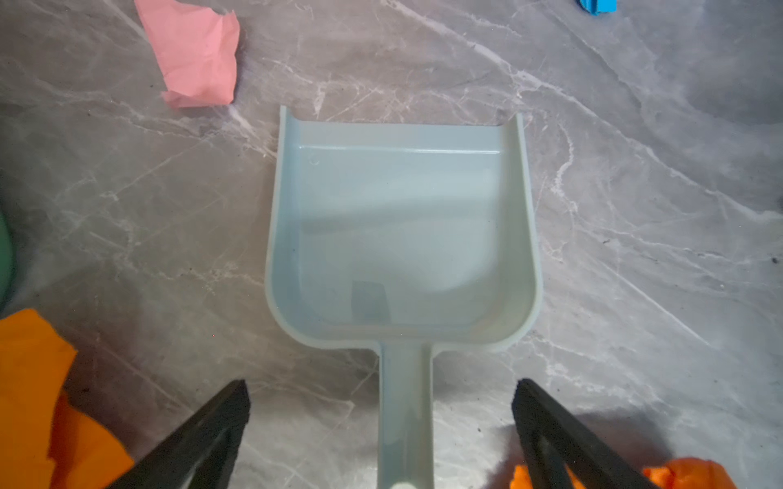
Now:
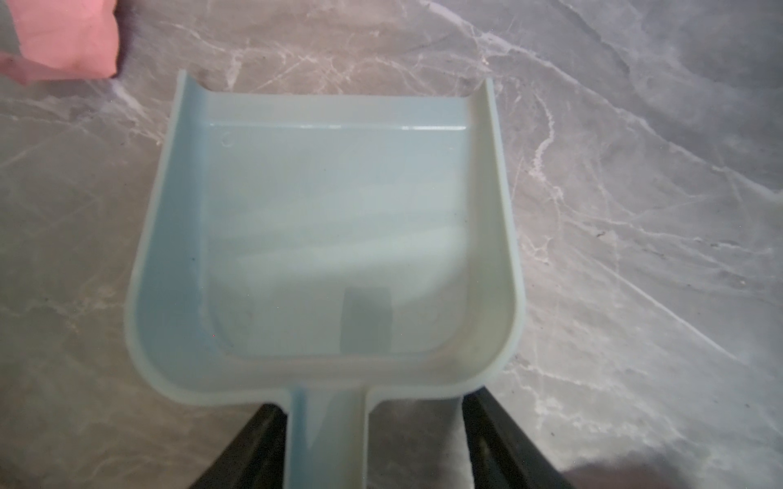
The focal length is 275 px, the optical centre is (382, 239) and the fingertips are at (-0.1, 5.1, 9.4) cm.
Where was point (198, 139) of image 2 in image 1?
[294, 158]
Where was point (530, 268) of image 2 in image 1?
[548, 265]
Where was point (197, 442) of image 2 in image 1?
[299, 376]
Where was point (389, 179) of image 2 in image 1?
[440, 189]
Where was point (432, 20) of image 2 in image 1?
[476, 59]
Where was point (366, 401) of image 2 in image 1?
[432, 350]
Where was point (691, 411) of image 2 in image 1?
[669, 382]
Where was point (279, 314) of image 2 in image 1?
[356, 288]
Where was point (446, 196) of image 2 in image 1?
[482, 207]
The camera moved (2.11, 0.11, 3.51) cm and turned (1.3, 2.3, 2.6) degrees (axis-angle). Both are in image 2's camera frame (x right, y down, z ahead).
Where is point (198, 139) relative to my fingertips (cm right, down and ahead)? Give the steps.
Match in image 1: (294, 158)
Lens distortion: small
Corrected for the turn = (294, 158) rotated by (-1.3, -2.3, -2.6) degrees = (279, 168)
Shift in x = 279 - 198 = 81 px
Pixels from centre = 279 - 382 = -103 px
Depth = (focal length * move right - pixels from centre * move ahead) / shift = (275 * 2.11 - (-103) * 3.51) / 81 = (580.25 - (-361.53)) / 81 = 941.78 / 81 = 11.6 cm
Right of the camera ~ -7.8 cm
Down from the camera ~ -3.9 cm
Offset = (right, down, depth) - fingertips = (-7.8, -3.9, 11.6) - (-0.1, 5.1, 9.4) = (-7.7, -9.0, 2.2) cm
Would the fingertips close on that exact spot? no
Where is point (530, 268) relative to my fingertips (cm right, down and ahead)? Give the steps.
Match in image 1: (548, 265)
Lens distortion: small
Corrected for the turn = (548, 265) rotated by (-1.3, -2.3, -2.6) degrees = (535, 263)
Shift in x = 535 - 530 = 5 px, too small to triangulate
Estimated depth ~ 11.4 cm
Right of the camera = (x - centre x) * depth / focal length = (530 - 382) * 11.4 / 275 = 6.1 cm
Down from the camera = (y - centre y) * depth / focal length = (268 - 239) * 11.4 / 275 = 1.2 cm
Offset = (right, down, depth) - fingertips = (6.1, 1.2, 11.4) - (-0.1, 5.1, 9.4) = (6.2, -3.9, 2.0) cm
Would the fingertips close on that exact spot? no
